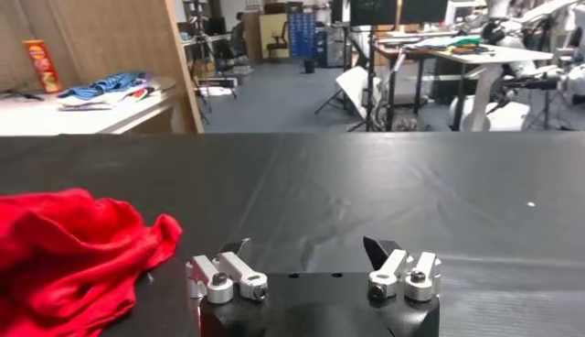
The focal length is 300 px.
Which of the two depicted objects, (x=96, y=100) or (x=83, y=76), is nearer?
(x=96, y=100)

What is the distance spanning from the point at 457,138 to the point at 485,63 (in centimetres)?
93.2

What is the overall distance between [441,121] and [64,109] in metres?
2.899

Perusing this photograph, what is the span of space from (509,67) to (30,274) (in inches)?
119.59

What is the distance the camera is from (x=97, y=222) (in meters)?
0.269

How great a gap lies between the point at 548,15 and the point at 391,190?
245.1 cm

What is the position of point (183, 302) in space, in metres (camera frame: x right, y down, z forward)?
(-0.101, 0.117, 0.271)

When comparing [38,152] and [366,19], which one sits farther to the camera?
[366,19]

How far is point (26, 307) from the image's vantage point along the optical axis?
23.2 cm

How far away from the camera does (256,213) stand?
1.270ft

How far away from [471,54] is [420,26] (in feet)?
8.634

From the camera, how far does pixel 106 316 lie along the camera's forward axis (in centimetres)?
25.3

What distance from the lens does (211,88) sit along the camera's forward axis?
470.9 centimetres

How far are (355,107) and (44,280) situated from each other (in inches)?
119.21

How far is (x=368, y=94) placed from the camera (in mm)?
2163

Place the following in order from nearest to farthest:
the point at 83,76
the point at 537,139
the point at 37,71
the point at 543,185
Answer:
the point at 543,185, the point at 537,139, the point at 37,71, the point at 83,76

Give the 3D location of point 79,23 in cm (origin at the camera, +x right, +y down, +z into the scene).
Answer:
(-94.0, -65.6, 130.9)

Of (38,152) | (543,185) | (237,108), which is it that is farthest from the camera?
(237,108)

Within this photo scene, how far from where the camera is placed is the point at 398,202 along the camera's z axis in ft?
1.271

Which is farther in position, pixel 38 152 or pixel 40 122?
pixel 40 122

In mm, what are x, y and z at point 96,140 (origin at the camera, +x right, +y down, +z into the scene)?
(-446, -73, 674)

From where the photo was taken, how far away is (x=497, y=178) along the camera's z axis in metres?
0.421

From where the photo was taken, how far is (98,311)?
0.252 metres
